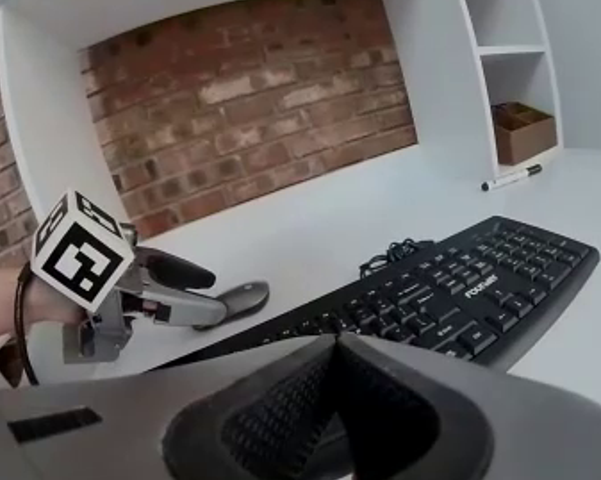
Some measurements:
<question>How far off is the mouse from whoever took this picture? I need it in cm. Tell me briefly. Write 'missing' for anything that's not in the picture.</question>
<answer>Roughly 33.0 cm from the viewpoint.</answer>
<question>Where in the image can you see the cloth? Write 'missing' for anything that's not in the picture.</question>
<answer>missing</answer>
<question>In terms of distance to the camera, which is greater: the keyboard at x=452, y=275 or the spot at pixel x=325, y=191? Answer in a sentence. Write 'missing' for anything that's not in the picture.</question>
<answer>The spot at pixel x=325, y=191 is farther.</answer>
